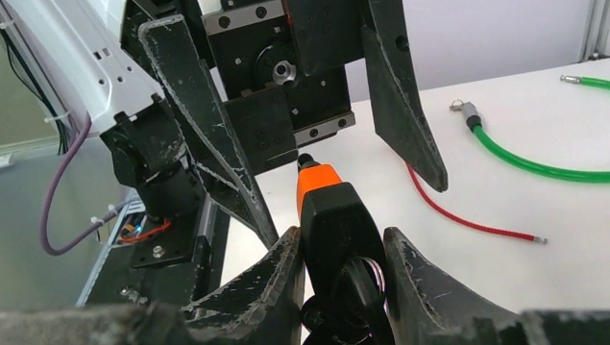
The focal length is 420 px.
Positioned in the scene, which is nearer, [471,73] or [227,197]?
[227,197]

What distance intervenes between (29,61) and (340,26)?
69.6 centimetres

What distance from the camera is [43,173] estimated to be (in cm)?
73.0

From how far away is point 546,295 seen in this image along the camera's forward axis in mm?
350

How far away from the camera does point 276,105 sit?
24.1cm

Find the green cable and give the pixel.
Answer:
(598, 176)

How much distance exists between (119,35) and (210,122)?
20.0cm

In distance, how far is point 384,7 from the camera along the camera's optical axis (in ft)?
0.709

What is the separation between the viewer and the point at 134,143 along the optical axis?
46.0cm

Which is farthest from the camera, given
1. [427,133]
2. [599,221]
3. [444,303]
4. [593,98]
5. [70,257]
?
[593,98]

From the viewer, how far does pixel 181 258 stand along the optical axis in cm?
47.6

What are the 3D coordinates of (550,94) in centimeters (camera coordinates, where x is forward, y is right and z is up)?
(63.9, 40.1, 12.8)

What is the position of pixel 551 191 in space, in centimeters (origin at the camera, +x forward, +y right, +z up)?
(45.7, 29.0, -2.2)

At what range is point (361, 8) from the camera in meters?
0.226

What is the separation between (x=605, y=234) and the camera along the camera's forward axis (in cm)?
39.0

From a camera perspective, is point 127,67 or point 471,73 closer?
point 127,67

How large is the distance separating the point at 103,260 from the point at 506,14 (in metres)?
0.765

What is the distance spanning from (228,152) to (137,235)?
0.379 meters
